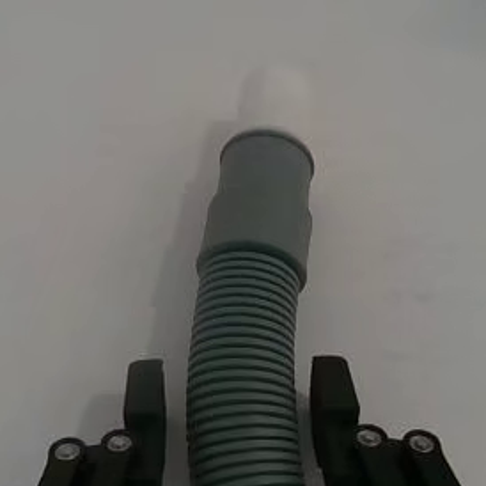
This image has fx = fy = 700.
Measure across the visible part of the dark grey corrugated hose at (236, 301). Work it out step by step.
Real size ≈ 2.1 cm
Endpoints: (198, 301), (297, 302)
Apparent size = √((297 - 198)² + (302 - 301)²) = 99 px
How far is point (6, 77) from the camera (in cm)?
22.0
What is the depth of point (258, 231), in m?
0.151
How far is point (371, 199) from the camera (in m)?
0.178
